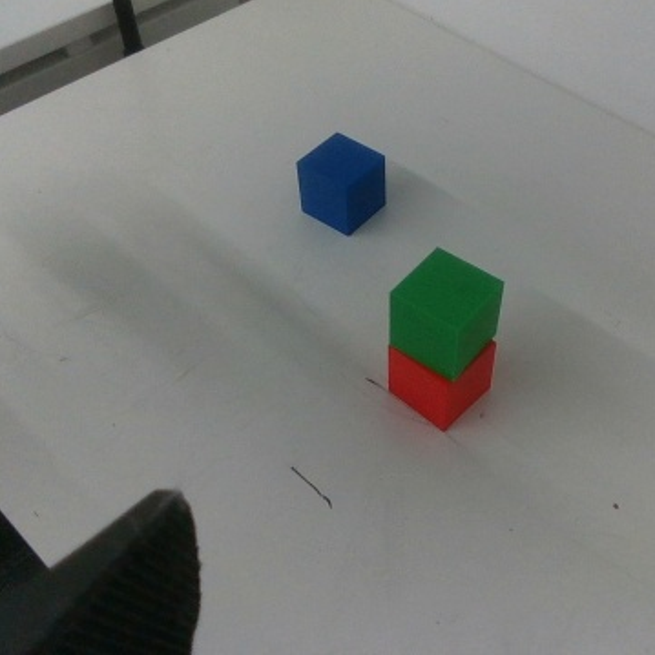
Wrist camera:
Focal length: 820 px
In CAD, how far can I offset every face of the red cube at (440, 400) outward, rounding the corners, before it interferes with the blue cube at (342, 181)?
14.9 cm
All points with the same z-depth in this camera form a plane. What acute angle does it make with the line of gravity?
49 degrees
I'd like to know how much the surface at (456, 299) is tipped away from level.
2 degrees
